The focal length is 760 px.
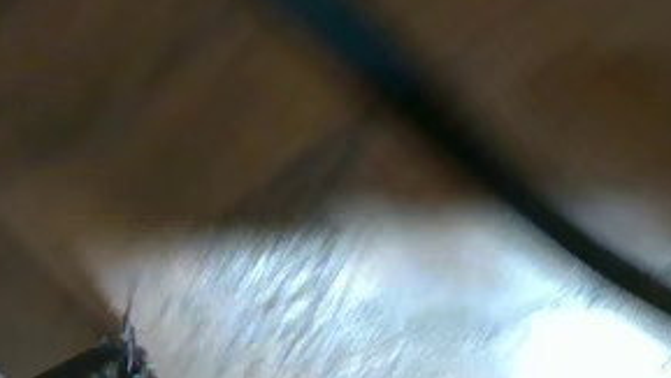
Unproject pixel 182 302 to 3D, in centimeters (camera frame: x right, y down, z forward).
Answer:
(-1.8, 1.4, 10.0)

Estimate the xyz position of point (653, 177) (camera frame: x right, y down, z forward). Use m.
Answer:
(0.041, -0.001, 0.092)

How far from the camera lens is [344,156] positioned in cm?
9.1

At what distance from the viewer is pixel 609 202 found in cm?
9.4

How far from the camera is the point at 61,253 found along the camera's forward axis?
9.7 centimetres

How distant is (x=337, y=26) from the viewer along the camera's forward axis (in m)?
0.09

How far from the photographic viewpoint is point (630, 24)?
0.275 ft

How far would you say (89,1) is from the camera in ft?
0.28

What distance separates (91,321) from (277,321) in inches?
0.87

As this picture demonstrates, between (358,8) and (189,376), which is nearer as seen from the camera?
(358,8)

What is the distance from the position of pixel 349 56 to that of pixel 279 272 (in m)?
0.03

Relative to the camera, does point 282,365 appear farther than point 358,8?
Yes

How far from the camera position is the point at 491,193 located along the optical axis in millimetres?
93

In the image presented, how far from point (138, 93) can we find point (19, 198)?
1.9cm

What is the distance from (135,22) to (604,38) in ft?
0.17

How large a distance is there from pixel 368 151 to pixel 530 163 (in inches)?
0.79

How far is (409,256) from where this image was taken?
98 mm

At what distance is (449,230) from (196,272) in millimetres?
31

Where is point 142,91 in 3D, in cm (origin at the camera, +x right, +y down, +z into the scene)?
(-2.1, -1.1, 8.8)

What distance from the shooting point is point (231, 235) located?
96 millimetres
